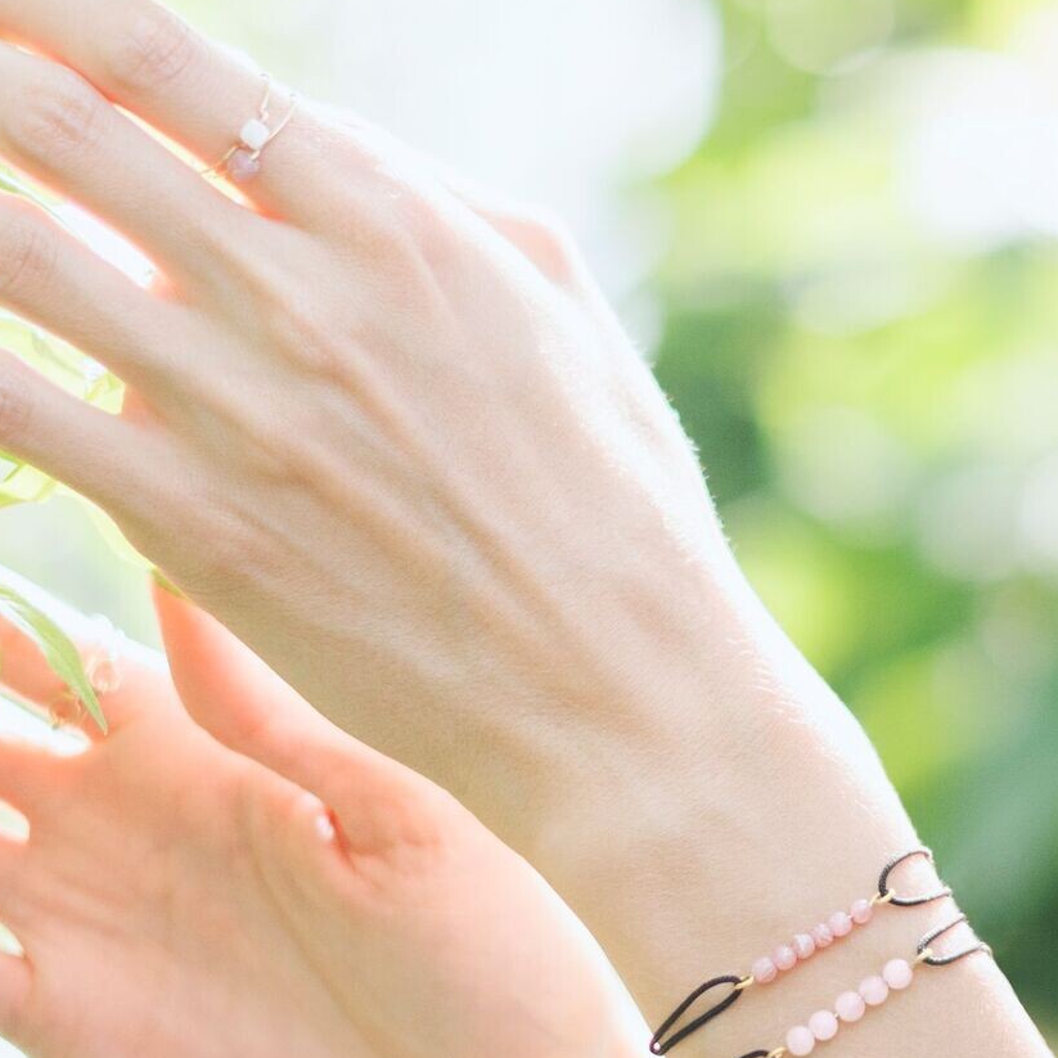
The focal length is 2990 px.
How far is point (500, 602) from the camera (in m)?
0.46
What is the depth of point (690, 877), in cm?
46.1
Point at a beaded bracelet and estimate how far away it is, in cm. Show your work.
Location: (791, 951)
Edges: (648, 1044), (933, 863)
Size in the image = sqrt((933 - 648)^2 + (1044 - 863)^2) = 338 px
Physical size ≈ 5.2 cm
Depth = focal length * physical size / size in the image = 2990 * 5.2 / 338 = 46.0 cm
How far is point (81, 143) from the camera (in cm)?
42.7
